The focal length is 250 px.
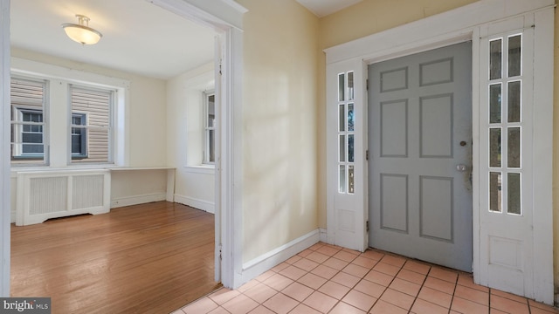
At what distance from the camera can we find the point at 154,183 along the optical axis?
5.49m

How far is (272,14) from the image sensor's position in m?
2.49

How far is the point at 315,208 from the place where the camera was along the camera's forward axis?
314cm

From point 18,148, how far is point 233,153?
445 cm

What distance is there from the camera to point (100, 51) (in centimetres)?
391

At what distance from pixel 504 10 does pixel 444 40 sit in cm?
43

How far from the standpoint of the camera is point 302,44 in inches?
114

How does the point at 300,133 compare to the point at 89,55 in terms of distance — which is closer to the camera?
the point at 300,133

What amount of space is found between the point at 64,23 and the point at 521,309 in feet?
17.7

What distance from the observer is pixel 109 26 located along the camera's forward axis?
3115mm

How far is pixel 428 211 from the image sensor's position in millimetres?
2490

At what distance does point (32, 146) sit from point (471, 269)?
21.1 feet

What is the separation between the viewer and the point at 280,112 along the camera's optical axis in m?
2.60

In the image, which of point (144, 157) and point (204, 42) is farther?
point (144, 157)

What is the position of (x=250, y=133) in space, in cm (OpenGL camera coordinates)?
(-27, 22, -228)

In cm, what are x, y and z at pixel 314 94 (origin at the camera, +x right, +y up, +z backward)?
(44, 78, -309)

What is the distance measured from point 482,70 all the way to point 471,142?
629 mm

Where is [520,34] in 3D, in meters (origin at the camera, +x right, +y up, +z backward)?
(1.92, 0.98, -1.96)

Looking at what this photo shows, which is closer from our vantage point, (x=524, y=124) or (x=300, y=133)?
(x=524, y=124)

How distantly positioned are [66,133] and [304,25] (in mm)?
4543

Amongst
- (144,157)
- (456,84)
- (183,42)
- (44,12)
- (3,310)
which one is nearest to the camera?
(3,310)

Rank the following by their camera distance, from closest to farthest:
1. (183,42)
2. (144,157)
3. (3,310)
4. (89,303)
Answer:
1. (3,310)
2. (89,303)
3. (183,42)
4. (144,157)

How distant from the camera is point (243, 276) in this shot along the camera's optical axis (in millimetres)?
2170
